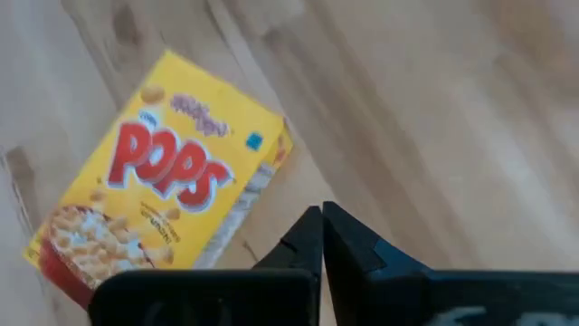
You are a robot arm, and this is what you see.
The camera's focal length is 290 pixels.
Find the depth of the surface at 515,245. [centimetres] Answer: Around 15.3 centimetres.
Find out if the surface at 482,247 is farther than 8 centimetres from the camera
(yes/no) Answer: Yes.
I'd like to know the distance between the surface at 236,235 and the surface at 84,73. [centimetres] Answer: Around 15.4 centimetres.
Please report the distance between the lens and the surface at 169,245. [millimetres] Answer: Around 133 millimetres.
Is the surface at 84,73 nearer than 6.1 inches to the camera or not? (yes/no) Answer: No.
